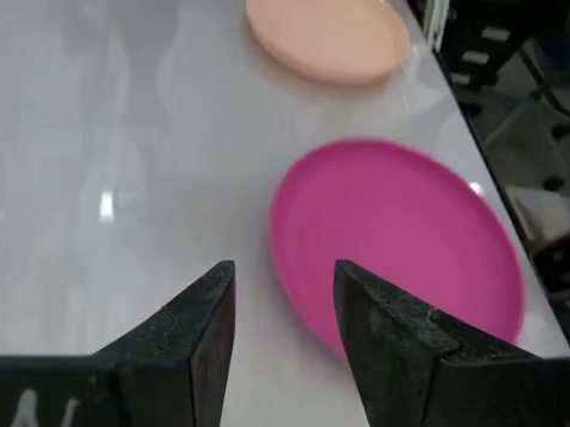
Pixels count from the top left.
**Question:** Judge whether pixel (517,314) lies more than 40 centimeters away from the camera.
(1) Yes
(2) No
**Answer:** 2

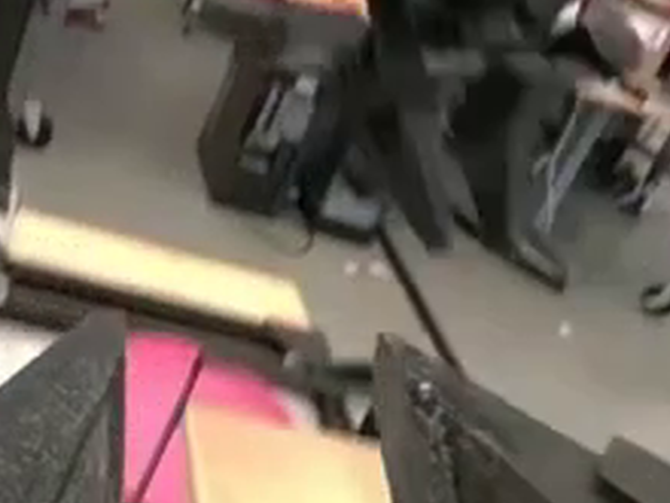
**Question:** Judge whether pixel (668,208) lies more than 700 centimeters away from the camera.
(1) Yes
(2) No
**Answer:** 2

